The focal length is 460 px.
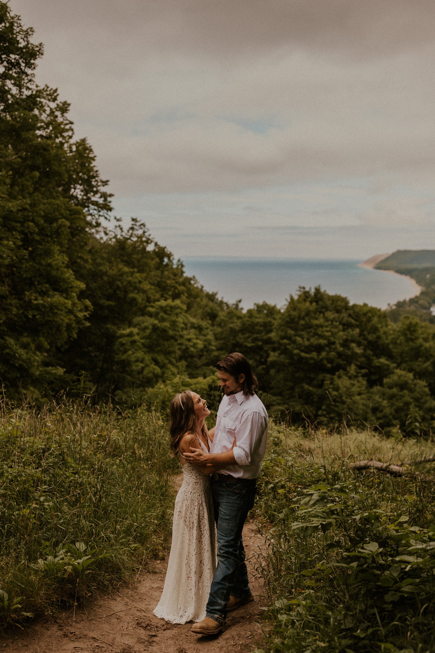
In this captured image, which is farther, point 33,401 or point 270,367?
point 270,367

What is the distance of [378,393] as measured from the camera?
27828 millimetres

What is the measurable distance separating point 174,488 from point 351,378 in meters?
24.6

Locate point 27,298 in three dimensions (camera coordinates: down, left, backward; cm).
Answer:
(-96, 643, -1551)

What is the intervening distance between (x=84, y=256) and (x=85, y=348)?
5.09 m

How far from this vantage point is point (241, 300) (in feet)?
164

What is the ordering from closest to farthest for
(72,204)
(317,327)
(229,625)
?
(229,625), (72,204), (317,327)

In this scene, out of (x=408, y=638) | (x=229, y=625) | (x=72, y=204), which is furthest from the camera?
(x=72, y=204)

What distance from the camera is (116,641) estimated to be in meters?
3.29

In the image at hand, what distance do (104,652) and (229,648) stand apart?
86 centimetres

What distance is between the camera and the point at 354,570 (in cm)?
271

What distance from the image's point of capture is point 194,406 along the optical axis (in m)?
3.64

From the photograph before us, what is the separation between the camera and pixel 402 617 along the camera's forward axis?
2559mm

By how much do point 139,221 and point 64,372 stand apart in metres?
11.0

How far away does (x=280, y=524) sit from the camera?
440 centimetres

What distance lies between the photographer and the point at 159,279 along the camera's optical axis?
31312 millimetres

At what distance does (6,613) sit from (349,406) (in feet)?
79.8

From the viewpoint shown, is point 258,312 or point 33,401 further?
point 258,312

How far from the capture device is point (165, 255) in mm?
33312

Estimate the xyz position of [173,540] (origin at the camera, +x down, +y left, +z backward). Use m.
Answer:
(1.71, 0.35, -3.65)

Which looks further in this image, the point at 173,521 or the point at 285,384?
the point at 285,384

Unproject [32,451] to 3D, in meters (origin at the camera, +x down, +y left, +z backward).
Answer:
(1.31, 1.93, -4.80)

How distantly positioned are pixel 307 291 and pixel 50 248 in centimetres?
2192
